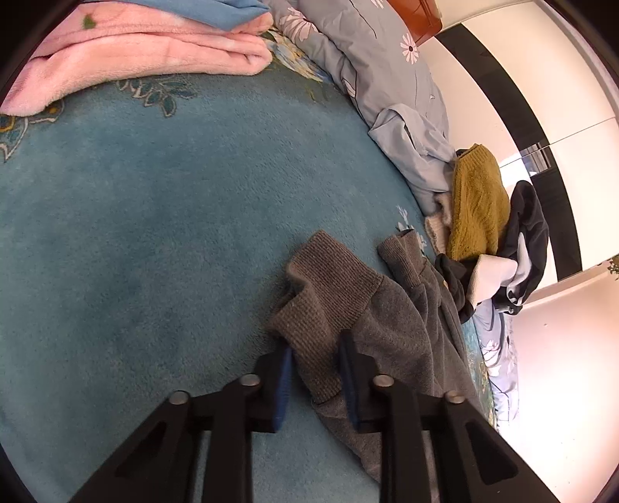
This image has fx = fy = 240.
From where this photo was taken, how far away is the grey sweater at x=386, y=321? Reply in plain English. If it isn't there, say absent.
The camera is 15.1cm from the grey sweater at x=386, y=321.
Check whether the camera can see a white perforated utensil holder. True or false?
false
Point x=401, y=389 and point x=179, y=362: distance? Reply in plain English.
Estimated: 9.2cm.
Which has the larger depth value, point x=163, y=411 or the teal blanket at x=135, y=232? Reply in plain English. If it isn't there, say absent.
Looks like the teal blanket at x=135, y=232.
